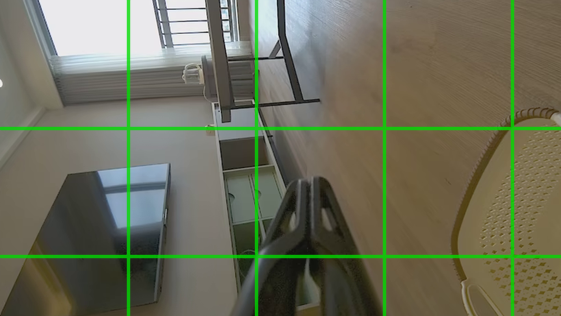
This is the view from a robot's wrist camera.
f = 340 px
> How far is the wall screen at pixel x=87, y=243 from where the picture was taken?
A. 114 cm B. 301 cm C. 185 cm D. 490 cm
C. 185 cm
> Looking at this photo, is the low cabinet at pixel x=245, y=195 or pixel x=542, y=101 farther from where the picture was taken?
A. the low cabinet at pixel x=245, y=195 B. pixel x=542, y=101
A. the low cabinet at pixel x=245, y=195
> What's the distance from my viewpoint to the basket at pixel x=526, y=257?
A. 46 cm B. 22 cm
A. 46 cm
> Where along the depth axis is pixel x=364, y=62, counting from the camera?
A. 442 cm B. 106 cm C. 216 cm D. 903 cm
B. 106 cm
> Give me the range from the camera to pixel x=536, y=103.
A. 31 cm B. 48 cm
B. 48 cm
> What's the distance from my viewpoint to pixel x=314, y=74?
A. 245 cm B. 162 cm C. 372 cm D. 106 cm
B. 162 cm
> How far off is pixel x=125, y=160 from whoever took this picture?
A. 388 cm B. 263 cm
B. 263 cm
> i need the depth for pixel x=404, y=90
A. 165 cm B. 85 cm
B. 85 cm
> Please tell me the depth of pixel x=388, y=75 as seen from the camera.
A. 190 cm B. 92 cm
B. 92 cm
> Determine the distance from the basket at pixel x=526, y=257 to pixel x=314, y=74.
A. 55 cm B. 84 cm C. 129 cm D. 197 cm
C. 129 cm
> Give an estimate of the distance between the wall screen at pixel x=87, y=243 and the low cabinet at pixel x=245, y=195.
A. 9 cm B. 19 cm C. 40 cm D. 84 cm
D. 84 cm
